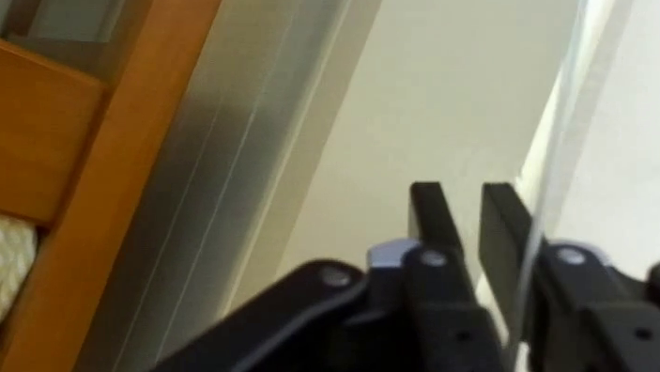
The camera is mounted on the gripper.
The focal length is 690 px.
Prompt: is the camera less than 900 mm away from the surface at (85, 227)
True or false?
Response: True

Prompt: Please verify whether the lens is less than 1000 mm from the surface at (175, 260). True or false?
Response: True

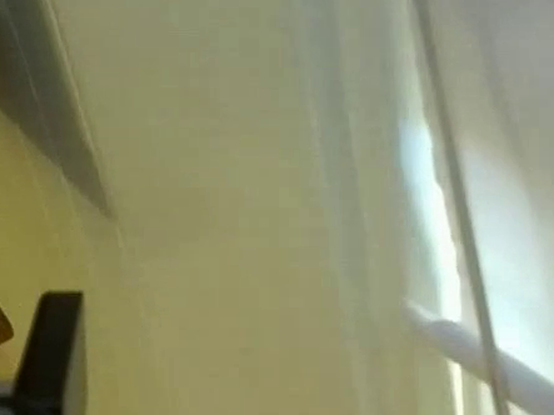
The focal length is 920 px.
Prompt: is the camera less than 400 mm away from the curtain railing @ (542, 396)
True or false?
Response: True

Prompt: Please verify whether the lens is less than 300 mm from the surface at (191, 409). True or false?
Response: False

